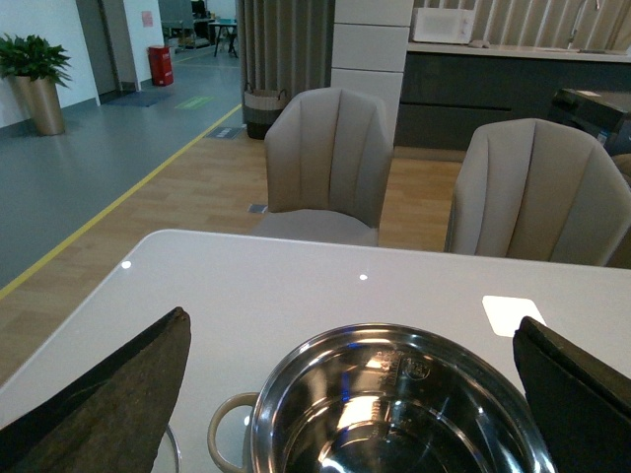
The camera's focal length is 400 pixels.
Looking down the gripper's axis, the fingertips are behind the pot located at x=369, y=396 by 7.7 inches.
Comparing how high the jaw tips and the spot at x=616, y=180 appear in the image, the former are lower.
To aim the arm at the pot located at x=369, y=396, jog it 1.9 inches right and 10.8 inches down.
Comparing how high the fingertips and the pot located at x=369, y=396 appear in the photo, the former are higher.
